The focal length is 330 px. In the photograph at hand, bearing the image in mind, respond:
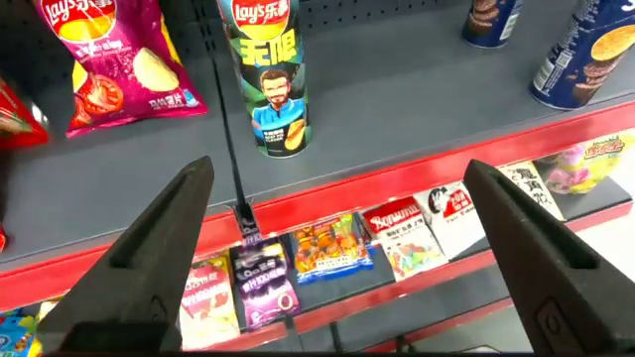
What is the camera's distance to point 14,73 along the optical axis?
428 mm

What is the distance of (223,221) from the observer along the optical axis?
308 millimetres

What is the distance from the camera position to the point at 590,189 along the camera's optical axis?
812mm

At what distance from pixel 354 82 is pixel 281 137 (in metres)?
0.156

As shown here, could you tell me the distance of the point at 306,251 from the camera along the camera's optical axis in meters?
0.682

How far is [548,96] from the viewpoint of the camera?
0.382 metres

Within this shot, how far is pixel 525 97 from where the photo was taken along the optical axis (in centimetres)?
39.1

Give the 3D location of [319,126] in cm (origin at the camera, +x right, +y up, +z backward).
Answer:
(0.0, 6.7, -37.6)

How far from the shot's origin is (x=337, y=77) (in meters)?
0.434

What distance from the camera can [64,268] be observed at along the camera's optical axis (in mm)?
291

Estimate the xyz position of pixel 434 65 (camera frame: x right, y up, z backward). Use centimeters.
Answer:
(15.5, 16.1, -44.0)

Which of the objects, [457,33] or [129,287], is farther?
[457,33]

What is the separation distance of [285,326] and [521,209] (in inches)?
24.40

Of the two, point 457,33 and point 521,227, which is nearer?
point 521,227

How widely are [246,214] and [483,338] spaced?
3.319 ft

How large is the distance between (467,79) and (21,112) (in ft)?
1.805

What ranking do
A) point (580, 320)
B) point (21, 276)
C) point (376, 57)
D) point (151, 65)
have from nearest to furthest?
point (580, 320) → point (21, 276) → point (151, 65) → point (376, 57)

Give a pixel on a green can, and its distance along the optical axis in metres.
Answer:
(273, 74), 0.271 metres
